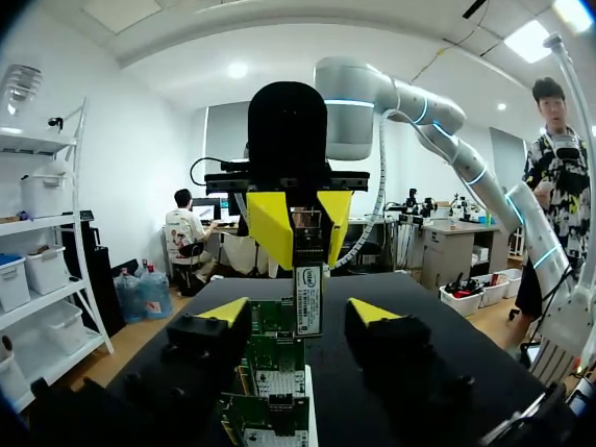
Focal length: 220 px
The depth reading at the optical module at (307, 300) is 0.10 m.
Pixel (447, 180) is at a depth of 2.84 m.
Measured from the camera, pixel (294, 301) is 0.10 m away.
